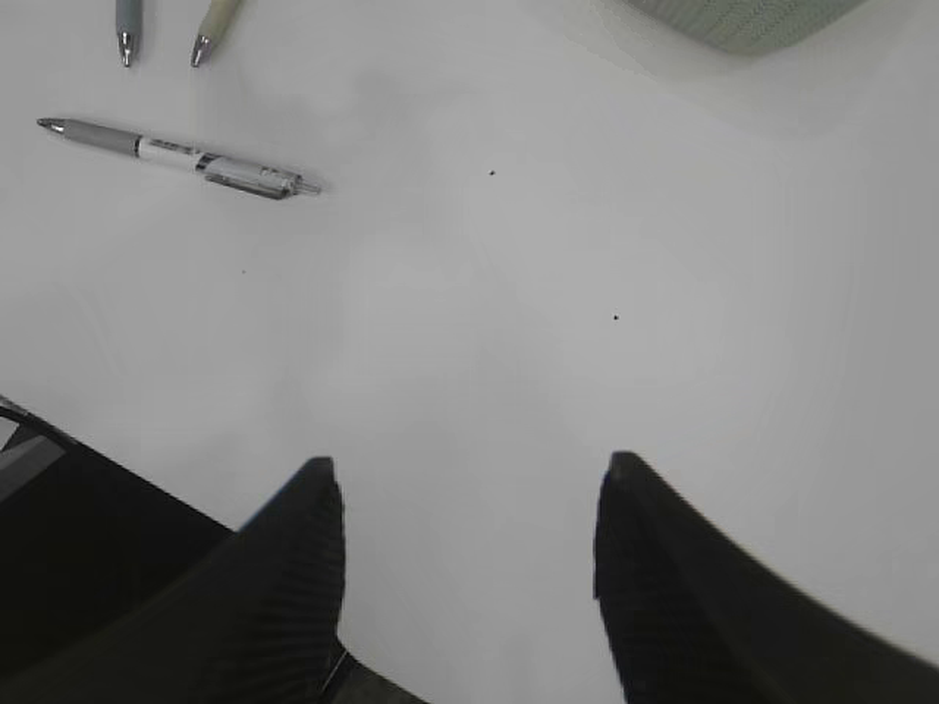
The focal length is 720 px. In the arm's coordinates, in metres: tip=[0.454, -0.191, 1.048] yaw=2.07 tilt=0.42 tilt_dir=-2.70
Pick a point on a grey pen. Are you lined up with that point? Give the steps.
Grey pen: at (269, 182)
Where the gripper would land: (442, 370)
Gap right in the image: about -0.092 m
Gap up in the image: about 0.100 m
Image right, in the arm's axes = (cos(yaw), sin(yaw)) = (cos(2.07), sin(2.07)) = (-0.479, 0.878)
Image up, in the arm's axes = (-sin(yaw), cos(yaw)) = (-0.878, -0.479)
Move = gap right * image right + gap up * image up = -0.092 * (-0.479, 0.878) + 0.100 * (-0.878, -0.479) = (-0.044, -0.129) m
Goal = tip + move = (0.454, -0.191) + (-0.044, -0.129) = (0.410, -0.320) m
Length of the move = sqrt((-0.044)^2 + (-0.129)^2) = 0.136 m
Lined up (within 0.02 m)? 0.136 >= 0.02, so no
